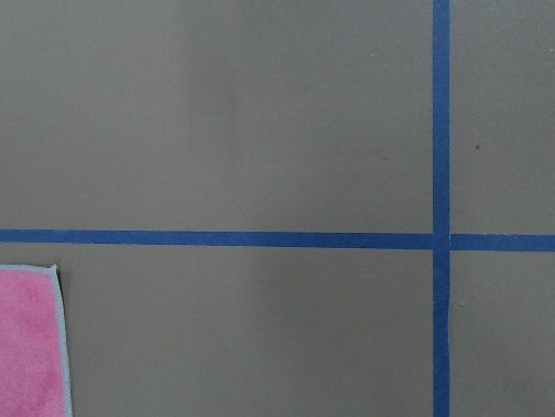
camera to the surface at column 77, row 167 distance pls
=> 14.8 inches, roughly.
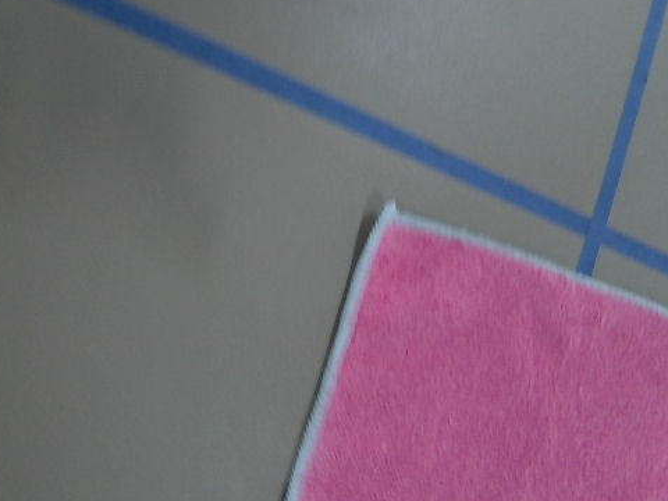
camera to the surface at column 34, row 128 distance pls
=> 8.5 inches, roughly.
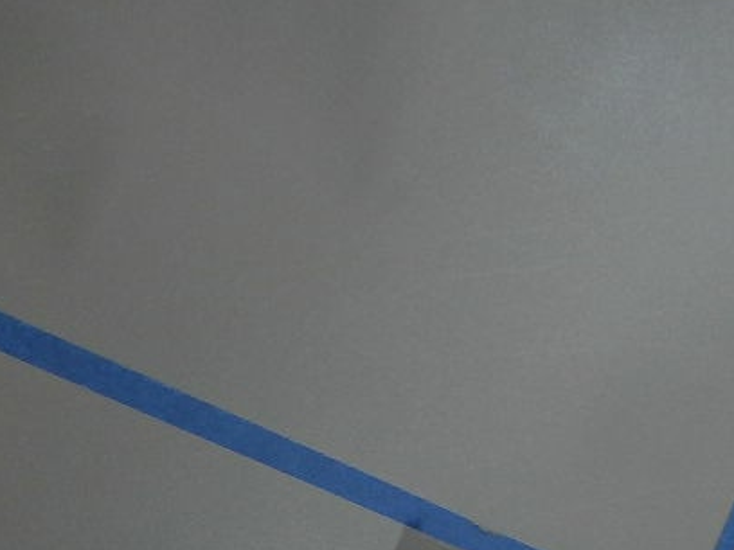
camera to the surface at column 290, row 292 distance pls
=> 10.2 inches, roughly.
